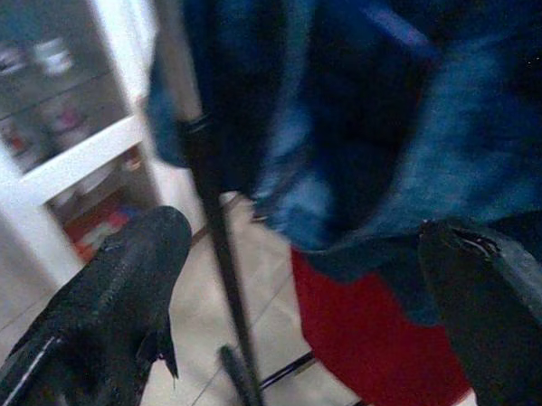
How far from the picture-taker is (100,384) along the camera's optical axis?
6.3cm

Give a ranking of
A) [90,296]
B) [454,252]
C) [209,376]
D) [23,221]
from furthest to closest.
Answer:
[209,376] > [23,221] > [454,252] > [90,296]

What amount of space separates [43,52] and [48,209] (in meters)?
0.28

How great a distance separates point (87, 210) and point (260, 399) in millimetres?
536

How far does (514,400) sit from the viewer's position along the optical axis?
0.223 ft

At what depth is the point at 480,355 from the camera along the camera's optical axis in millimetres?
77

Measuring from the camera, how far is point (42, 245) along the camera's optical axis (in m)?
0.69

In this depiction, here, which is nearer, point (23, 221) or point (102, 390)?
point (102, 390)

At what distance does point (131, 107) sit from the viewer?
734 mm

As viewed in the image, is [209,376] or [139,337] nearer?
[139,337]

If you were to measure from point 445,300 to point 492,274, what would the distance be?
0.02m

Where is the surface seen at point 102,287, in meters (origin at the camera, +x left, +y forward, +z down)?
(0.029, 0.064, 0.015)

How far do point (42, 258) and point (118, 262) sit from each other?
745 millimetres

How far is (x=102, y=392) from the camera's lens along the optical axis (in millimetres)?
64

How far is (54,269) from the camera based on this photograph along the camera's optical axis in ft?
2.38

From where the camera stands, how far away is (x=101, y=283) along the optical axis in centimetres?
6.5

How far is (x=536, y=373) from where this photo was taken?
63mm

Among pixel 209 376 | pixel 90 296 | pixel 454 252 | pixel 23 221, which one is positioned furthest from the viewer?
pixel 209 376

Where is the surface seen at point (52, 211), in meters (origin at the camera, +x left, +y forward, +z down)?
(0.422, 0.722, 0.016)

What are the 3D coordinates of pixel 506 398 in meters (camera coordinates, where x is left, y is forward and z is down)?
(-0.044, 0.070, 0.037)

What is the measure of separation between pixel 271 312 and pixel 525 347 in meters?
0.89

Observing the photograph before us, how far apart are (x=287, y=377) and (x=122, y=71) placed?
709 millimetres
